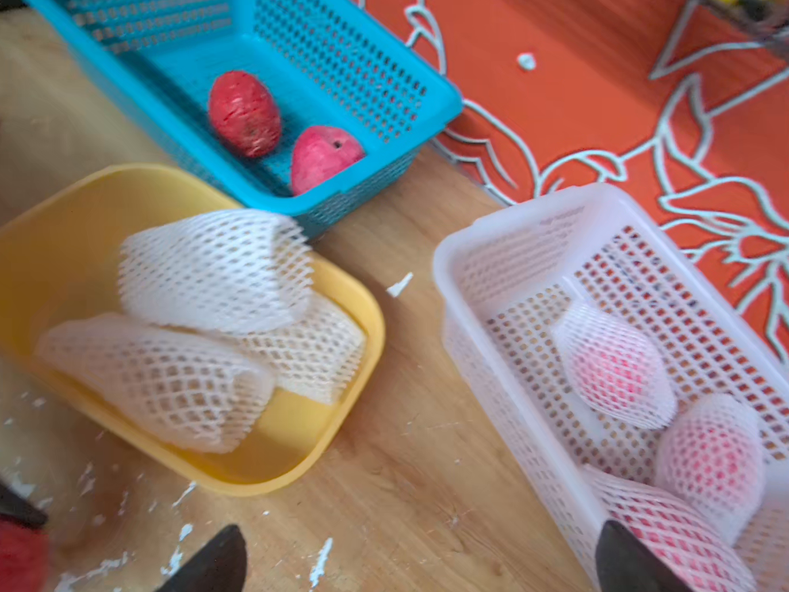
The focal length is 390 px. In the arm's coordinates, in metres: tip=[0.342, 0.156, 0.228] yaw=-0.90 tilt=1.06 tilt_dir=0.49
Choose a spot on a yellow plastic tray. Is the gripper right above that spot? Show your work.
Yellow plastic tray: pixel (34, 278)
Going straight down, the gripper lands at: (329, 570)
Offset right in the picture ≈ -0.230 m
Offset up in the picture ≈ 0.159 m
Picture right, in the arm's axes = (cos(yaw), sin(yaw)) = (cos(-0.90), sin(-0.90)) = (0.622, -0.783)
Picture up, in the arm's axes = (-sin(yaw), cos(yaw)) = (0.783, 0.622)
Move = offset right × picture right + offset up × picture up = -0.230 × (0.622, -0.783) + 0.159 × (0.783, 0.622) = (-0.019, 0.279) m
Goal = tip + move = (0.342, 0.156) + (-0.019, 0.279) = (0.323, 0.435) m
Distance to move = √((-0.019)² + 0.279²) = 0.280 m
Lined up (within 0.02 m)? 0.280 ≥ 0.02, so no
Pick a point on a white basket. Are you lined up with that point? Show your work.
White basket: pixel (579, 235)
Going straight down, the gripper lands at: (329, 570)
Offset right in the picture ≈ 0.222 m
Offset up in the picture ≈ 0.297 m
Picture right, in the arm's axes = (cos(yaw), sin(yaw)) = (cos(-0.90), sin(-0.90)) = (0.622, -0.783)
Picture up, in the arm's axes = (-sin(yaw), cos(yaw)) = (0.783, 0.622)
Move = offset right × picture right + offset up × picture up = 0.222 × (0.622, -0.783) + 0.297 × (0.783, 0.622) = (0.371, 0.011) m
Goal = tip + move = (0.342, 0.156) + (0.371, 0.011) = (0.713, 0.167) m
Distance to move = √(0.371² + 0.011²) = 0.371 m
Lined up (within 0.02 m)? 0.371 ≥ 0.02, so no
